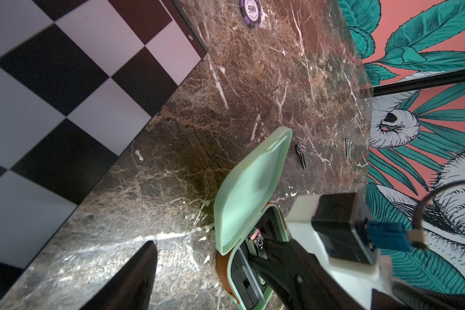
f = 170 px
Question: If the gripper ignored the item closer to the image's top edge, which of the marble near (x=281, y=73) or the purple poker chip near (x=250, y=11) would it pick?
Answer: the marble

Question: Suppose the purple poker chip near (x=250, y=11) stays put and the gripper edges left from the camera's view. Does the gap between them shrink?
Answer: no

